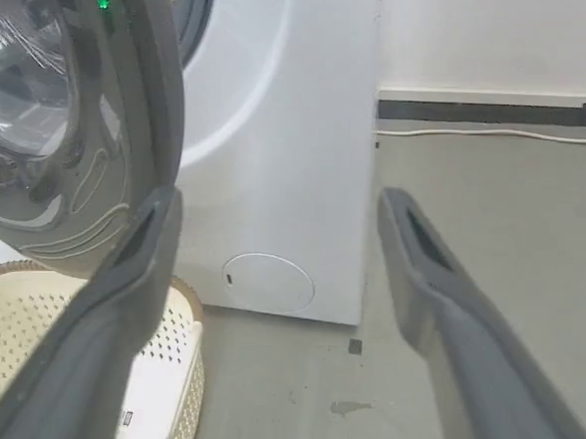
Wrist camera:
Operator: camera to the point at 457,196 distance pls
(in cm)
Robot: 84.7 cm or so.
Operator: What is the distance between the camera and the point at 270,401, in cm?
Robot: Roughly 59.6 cm from the viewpoint.
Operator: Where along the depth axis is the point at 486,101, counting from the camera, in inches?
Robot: Looks like 37.7 in.
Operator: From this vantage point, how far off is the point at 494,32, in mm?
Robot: I'd say 872 mm.
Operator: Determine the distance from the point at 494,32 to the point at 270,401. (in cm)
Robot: They're about 73.5 cm apart.
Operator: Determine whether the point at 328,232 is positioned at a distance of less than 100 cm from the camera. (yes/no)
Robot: Yes
